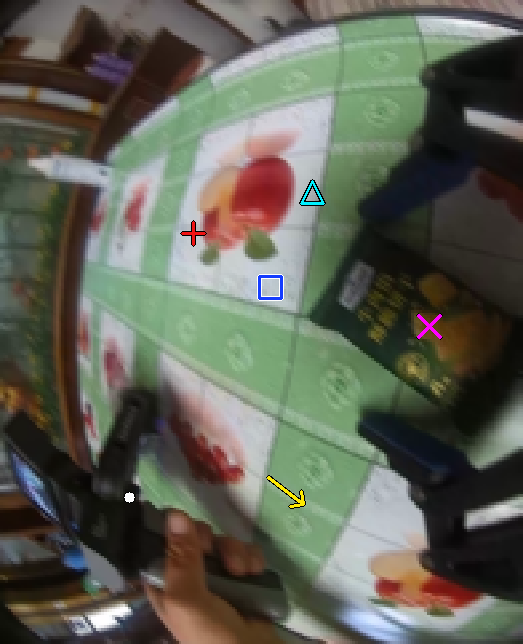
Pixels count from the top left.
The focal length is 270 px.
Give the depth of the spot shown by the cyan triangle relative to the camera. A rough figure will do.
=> 131 mm
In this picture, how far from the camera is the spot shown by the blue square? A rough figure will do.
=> 149 mm
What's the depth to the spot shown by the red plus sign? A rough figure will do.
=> 197 mm
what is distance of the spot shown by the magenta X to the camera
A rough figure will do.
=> 86 mm
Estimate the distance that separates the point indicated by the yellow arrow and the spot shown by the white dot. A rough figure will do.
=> 103 mm
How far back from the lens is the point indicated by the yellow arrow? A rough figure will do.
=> 134 mm
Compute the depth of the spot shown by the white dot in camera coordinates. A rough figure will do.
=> 118 mm
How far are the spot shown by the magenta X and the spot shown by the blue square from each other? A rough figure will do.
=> 87 mm
